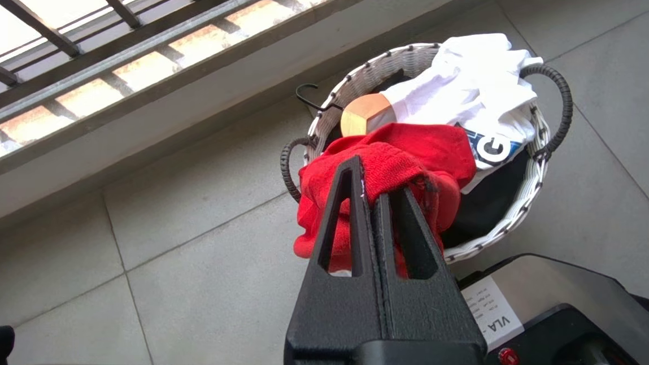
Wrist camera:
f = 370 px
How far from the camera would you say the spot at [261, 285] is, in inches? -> Roughly 34.4 inches.
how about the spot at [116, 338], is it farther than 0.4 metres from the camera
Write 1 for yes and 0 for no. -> 1
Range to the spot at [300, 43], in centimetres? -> Maybe 81.2 centimetres.
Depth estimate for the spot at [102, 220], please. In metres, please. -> I'd estimate 0.965 metres.
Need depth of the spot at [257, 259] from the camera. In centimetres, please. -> It's roughly 89.2 centimetres from the lens.
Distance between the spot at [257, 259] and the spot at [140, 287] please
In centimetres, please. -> Close to 30.1 centimetres.
